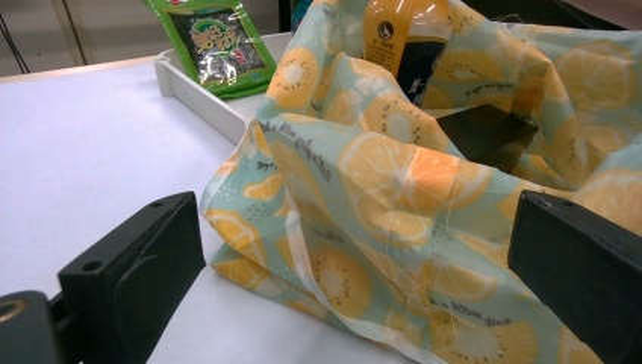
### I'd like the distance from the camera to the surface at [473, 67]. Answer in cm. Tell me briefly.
Somewhere near 25.0 centimetres.

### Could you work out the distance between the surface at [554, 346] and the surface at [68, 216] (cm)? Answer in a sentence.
I get 26.5 centimetres.

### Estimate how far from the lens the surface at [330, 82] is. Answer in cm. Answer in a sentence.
It's 20.3 centimetres away.

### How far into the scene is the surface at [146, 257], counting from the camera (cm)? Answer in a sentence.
The camera is 6.7 centimetres from the surface at [146, 257].

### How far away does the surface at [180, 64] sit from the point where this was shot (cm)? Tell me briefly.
33.9 centimetres, roughly.

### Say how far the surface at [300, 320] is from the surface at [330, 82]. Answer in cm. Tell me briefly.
roughly 13.9 centimetres

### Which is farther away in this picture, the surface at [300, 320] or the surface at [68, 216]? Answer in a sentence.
It's the surface at [68, 216].

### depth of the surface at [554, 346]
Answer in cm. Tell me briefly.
Approximately 10.6 centimetres.

